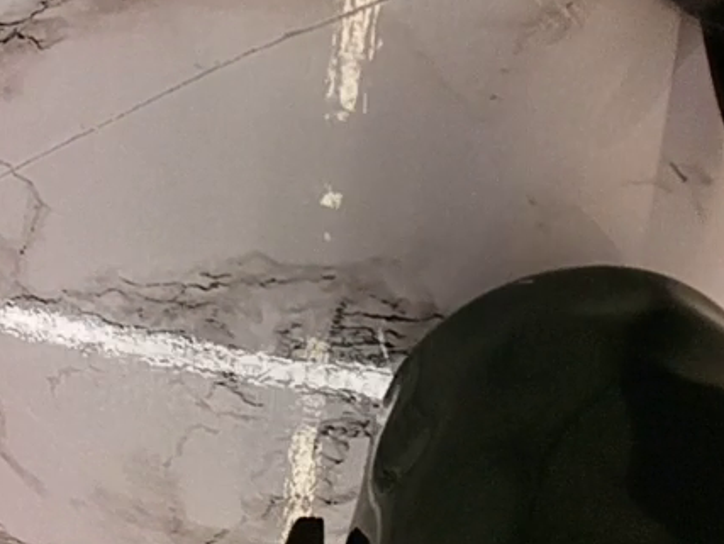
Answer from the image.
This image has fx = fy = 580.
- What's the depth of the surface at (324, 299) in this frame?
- Depth: 144 millimetres.
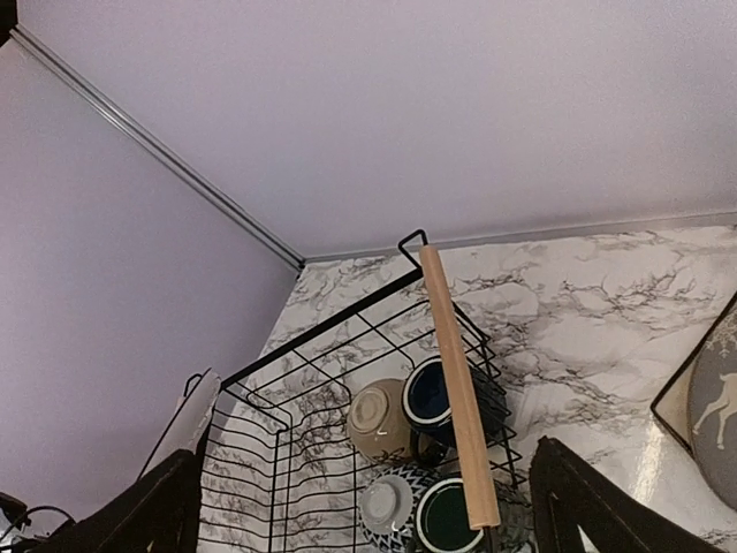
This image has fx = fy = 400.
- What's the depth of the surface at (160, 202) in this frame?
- Depth: 806 millimetres.
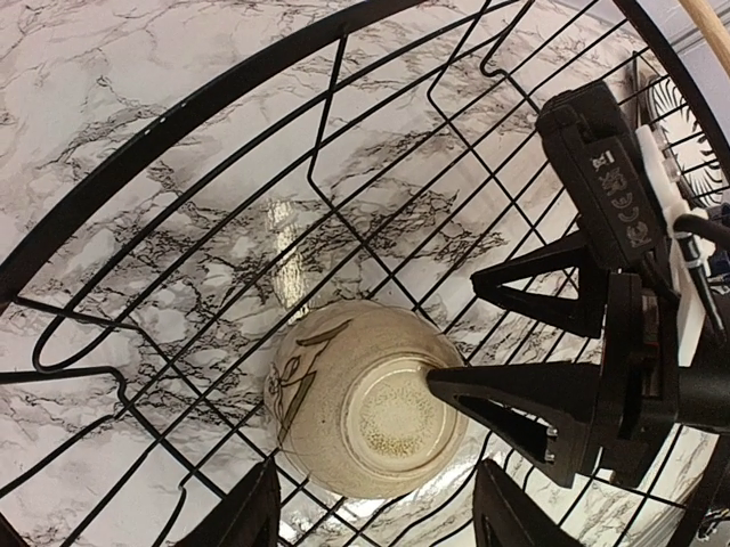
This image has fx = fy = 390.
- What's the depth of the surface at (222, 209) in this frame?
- Depth: 233 millimetres.
